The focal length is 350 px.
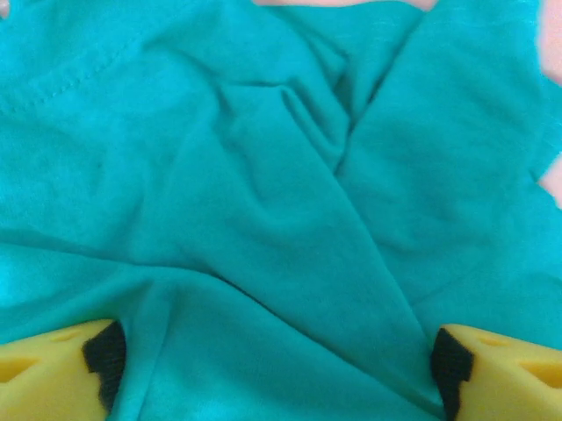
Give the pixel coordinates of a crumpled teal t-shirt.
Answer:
(264, 175)

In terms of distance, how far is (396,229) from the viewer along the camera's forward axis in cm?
10.4

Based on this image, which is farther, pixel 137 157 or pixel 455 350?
pixel 137 157

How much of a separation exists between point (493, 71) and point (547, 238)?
0.054m

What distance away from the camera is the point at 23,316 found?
0.097 metres

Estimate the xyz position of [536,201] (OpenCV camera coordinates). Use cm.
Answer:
(8.1, -0.4, 10.6)

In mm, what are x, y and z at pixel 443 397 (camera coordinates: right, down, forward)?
(45, 49, 91)

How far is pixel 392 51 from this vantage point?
111 mm

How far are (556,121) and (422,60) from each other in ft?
0.152

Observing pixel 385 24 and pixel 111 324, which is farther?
pixel 385 24

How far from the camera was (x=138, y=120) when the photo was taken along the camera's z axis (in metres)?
0.108

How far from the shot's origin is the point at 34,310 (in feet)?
0.320

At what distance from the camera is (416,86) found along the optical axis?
4.21 inches

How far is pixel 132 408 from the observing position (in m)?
0.092

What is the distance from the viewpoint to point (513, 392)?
0.065 meters

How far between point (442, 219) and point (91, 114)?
11.4 cm

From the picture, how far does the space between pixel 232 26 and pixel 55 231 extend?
8.5 centimetres
